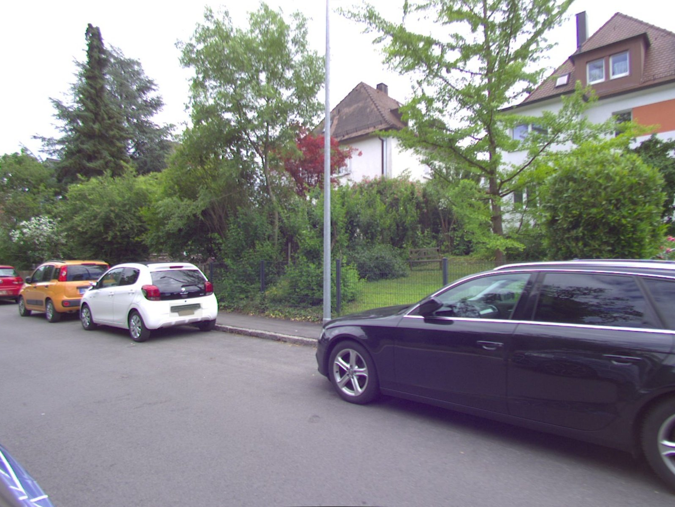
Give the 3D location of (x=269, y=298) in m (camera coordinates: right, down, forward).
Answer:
(-1.71, 1.09, 10.57)

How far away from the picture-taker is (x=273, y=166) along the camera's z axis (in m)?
15.6

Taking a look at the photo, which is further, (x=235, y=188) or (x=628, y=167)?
(x=235, y=188)

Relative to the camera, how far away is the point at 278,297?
11.0 meters

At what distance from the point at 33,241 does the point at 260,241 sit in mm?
15086

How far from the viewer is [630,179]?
6420mm

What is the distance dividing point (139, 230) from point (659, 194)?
17840 millimetres

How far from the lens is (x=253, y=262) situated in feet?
38.8

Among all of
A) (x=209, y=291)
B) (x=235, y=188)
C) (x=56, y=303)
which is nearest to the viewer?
(x=209, y=291)

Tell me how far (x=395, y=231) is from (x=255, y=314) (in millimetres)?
9046

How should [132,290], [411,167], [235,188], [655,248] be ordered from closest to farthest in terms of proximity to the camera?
[655,248]
[132,290]
[235,188]
[411,167]

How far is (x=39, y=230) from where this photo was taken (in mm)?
20400

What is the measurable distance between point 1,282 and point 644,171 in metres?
19.6

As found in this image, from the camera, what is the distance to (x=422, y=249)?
16.6 metres

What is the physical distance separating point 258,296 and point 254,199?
14.6 feet

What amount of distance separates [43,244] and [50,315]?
1340 cm

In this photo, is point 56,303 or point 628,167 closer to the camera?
point 628,167

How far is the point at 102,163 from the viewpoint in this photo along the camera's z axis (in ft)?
81.2

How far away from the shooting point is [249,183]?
1471 cm

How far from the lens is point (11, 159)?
76.2 ft

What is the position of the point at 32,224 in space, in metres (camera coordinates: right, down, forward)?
(-14.90, -1.39, 20.57)

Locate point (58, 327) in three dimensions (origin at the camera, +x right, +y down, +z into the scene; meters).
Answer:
(-6.49, 1.67, 9.81)

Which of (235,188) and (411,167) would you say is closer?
(235,188)
